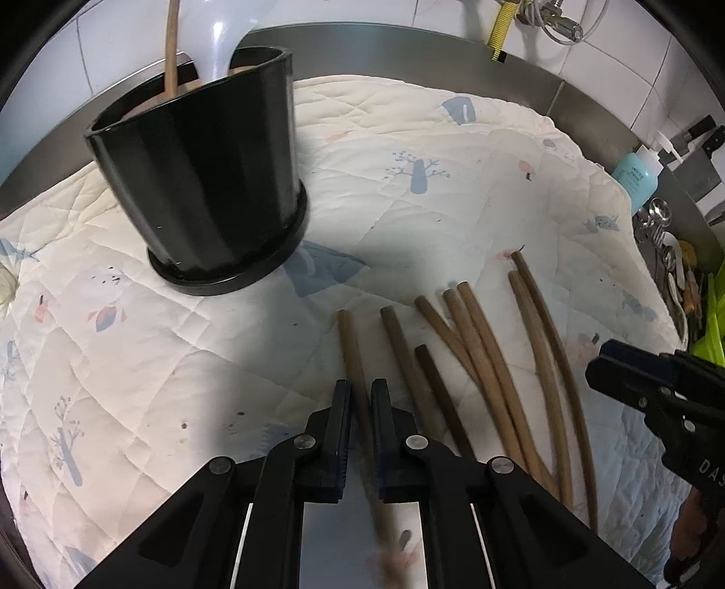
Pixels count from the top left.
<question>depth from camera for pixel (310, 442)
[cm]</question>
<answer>About 8 centimetres</answer>
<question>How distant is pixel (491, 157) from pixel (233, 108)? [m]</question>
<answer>About 0.25 metres</answer>
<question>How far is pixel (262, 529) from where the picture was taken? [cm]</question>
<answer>About 5 centimetres</answer>
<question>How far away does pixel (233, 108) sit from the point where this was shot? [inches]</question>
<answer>About 3 inches</answer>
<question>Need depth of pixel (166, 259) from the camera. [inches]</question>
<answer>About 5 inches</answer>
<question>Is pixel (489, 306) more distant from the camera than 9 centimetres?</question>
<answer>Yep</answer>
